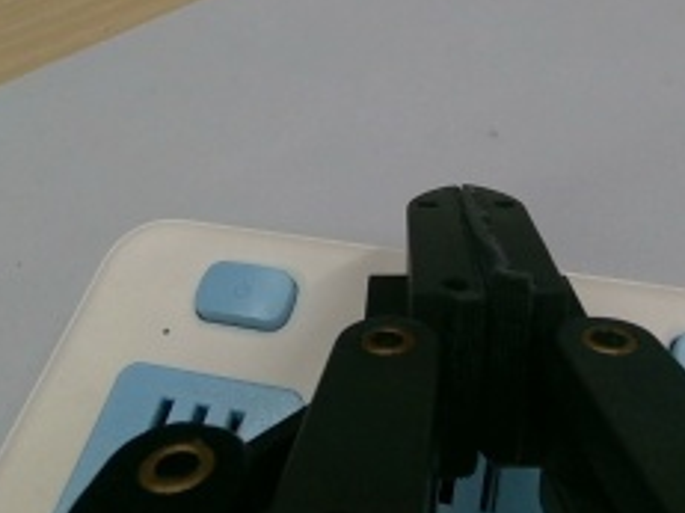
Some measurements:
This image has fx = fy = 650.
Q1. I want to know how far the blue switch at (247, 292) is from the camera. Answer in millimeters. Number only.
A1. 117

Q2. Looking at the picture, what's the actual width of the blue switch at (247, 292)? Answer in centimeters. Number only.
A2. 1.2

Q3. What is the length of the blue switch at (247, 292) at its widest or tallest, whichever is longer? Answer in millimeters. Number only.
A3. 18

